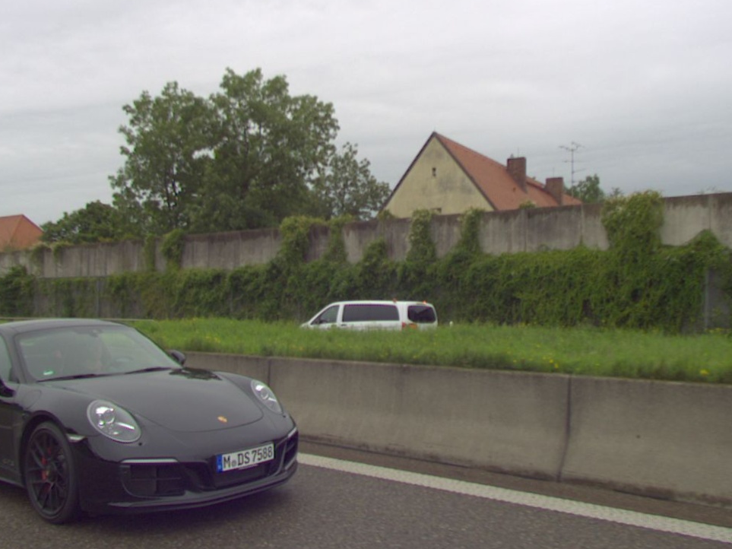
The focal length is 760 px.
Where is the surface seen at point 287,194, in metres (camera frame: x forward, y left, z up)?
(46.31, 4.84, 4.76)

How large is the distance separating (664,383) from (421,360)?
229cm

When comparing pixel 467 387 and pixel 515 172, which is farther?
pixel 515 172

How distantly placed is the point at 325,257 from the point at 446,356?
3262 cm

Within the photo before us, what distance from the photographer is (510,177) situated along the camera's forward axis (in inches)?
2102

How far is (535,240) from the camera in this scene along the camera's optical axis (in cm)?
3393

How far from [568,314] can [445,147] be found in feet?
51.6

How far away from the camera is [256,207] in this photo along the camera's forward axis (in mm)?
47140

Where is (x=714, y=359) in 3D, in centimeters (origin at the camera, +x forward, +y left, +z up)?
(581, -261, -62)

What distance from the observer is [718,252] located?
2925 centimetres

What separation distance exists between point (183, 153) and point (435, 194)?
51.5 ft

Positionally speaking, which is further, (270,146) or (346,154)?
(346,154)

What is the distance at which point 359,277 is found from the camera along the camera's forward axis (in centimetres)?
3775

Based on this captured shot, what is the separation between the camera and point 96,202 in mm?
71042

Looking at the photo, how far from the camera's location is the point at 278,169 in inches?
1801

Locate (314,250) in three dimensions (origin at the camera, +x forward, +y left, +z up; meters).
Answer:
(40.79, 2.84, 1.23)

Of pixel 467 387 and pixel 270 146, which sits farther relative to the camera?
pixel 270 146

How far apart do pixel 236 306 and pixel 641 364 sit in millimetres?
38351

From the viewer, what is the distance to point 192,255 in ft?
151

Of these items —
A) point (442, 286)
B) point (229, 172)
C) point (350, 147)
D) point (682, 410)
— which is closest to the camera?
point (682, 410)

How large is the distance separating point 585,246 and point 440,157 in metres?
14.0

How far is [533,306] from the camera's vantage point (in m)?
32.9

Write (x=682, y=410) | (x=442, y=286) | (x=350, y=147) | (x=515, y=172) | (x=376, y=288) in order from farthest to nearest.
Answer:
(x=350, y=147) > (x=515, y=172) > (x=376, y=288) > (x=442, y=286) > (x=682, y=410)
